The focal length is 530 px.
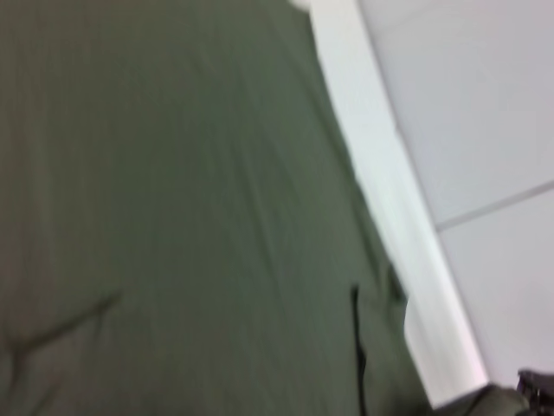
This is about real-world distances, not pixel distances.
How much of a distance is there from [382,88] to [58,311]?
885 millimetres

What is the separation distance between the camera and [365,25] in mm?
1048

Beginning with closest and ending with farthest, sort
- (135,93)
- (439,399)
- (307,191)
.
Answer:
(135,93), (307,191), (439,399)

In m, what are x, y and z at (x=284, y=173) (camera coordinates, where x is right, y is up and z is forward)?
(0.013, 0.037, 0.513)

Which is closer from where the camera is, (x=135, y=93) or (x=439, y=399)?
(x=135, y=93)

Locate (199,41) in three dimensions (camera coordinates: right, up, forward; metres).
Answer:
(-0.063, 0.151, 0.468)

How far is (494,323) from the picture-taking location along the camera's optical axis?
87.8 centimetres

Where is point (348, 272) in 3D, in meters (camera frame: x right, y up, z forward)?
(0.081, -0.064, 0.549)

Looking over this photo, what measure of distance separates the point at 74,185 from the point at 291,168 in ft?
0.921

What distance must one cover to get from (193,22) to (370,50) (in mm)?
636

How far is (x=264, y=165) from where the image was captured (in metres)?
0.484

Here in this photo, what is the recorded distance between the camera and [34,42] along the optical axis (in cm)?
29.5

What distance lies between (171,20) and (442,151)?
64.1 centimetres

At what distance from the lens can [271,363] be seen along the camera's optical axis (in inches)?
14.70

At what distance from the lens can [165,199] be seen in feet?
1.127

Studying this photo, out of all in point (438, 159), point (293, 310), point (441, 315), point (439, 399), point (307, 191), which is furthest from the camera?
point (438, 159)

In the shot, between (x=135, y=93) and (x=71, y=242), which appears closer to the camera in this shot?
(x=71, y=242)

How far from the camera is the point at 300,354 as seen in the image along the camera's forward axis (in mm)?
411

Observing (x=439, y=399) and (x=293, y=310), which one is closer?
(x=293, y=310)

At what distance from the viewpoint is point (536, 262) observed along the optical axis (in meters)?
0.855

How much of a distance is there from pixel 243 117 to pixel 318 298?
0.586 feet

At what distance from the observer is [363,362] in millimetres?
501

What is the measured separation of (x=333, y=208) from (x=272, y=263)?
17.6cm
